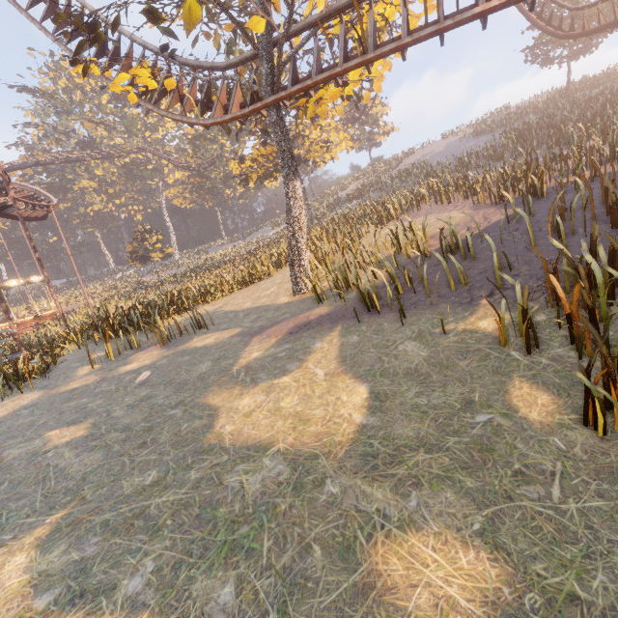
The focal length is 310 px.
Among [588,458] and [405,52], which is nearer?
[588,458]

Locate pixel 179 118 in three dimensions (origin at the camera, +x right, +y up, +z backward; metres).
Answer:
(-5.11, 7.50, -12.15)

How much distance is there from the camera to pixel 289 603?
7.57ft

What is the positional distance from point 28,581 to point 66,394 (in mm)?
6487

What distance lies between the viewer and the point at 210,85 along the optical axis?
11992 millimetres

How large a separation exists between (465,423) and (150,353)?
32.5 feet

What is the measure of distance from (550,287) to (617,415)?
335cm

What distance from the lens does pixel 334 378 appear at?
5523 mm

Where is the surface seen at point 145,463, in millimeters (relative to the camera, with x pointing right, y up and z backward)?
(-2305, -2169, -4352)

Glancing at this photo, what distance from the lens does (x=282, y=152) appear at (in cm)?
1066

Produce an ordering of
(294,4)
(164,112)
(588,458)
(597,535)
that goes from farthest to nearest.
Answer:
1. (164,112)
2. (294,4)
3. (588,458)
4. (597,535)

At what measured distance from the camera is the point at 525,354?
15.0ft

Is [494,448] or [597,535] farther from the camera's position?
[494,448]

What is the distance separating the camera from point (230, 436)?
4520 mm

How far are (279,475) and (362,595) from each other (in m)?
1.52

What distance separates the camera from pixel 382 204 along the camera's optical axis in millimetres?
19719

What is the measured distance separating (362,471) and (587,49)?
53286 mm

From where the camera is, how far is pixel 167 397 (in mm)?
6375

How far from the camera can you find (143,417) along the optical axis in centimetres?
572

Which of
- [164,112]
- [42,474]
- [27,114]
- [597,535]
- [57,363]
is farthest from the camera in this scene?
[27,114]

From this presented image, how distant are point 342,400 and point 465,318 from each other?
3069 mm

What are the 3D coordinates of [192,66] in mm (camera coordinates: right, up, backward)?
(-4560, 9517, -12109)

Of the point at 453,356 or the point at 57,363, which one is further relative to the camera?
the point at 57,363
